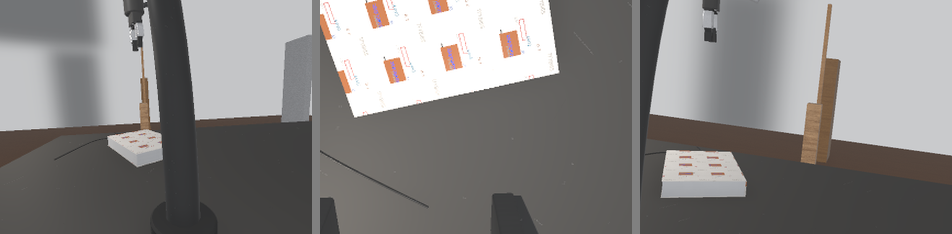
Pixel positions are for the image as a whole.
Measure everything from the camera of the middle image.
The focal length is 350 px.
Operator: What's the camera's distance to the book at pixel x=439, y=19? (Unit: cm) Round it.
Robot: 37 centimeters
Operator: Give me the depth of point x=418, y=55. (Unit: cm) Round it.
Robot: 38 centimeters
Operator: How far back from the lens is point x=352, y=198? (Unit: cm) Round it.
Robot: 51 centimeters
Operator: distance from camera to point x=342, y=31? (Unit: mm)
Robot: 365 millimeters
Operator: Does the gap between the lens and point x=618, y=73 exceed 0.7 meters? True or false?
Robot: false
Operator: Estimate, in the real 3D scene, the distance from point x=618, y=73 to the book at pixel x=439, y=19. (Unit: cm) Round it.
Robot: 23 centimeters
